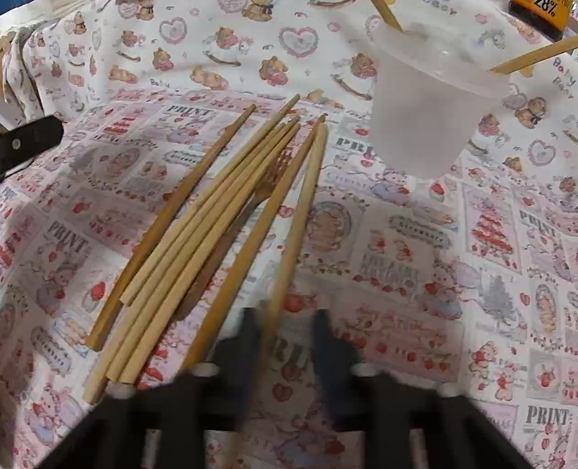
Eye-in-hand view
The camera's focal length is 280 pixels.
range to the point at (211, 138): 21.4 cm
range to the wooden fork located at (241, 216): 16.4 cm
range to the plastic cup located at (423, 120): 15.2 cm
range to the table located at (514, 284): 14.2 cm
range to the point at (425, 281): 14.3 cm
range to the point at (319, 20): 18.3 cm
